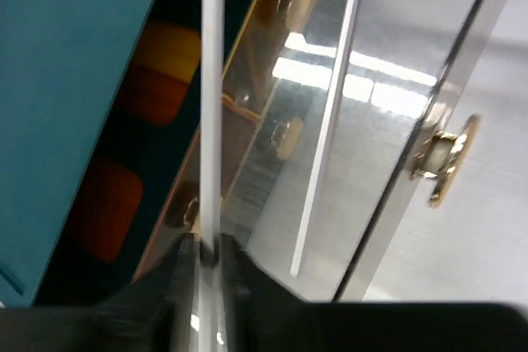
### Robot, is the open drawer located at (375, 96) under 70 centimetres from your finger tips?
yes

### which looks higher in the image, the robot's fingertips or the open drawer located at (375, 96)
the open drawer located at (375, 96)

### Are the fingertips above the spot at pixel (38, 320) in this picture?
yes

